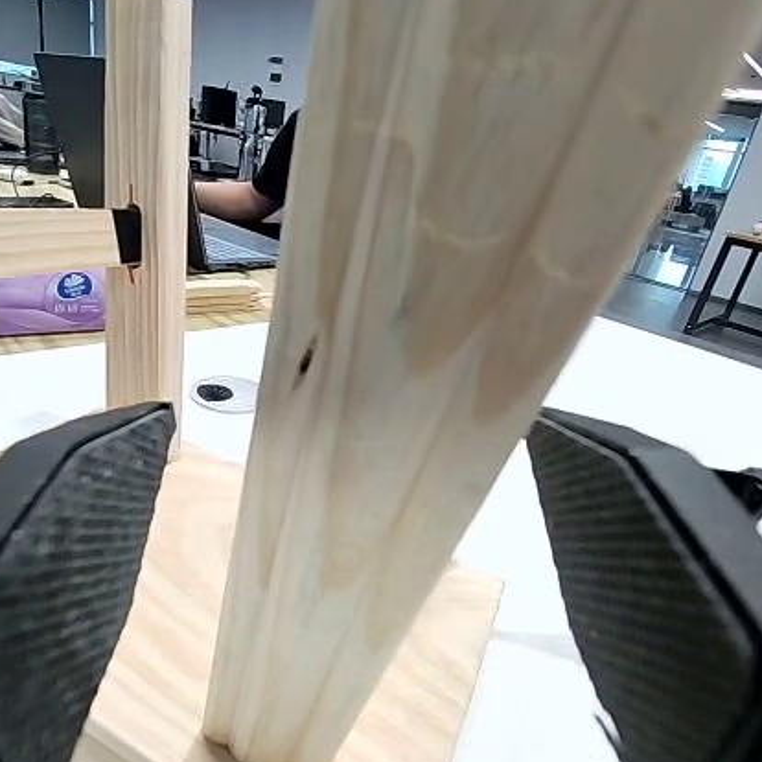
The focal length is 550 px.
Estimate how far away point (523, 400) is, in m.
0.07
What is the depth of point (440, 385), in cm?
7.7
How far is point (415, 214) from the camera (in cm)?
6.7
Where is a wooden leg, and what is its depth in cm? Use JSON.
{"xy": [146, 124], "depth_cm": 22.0}
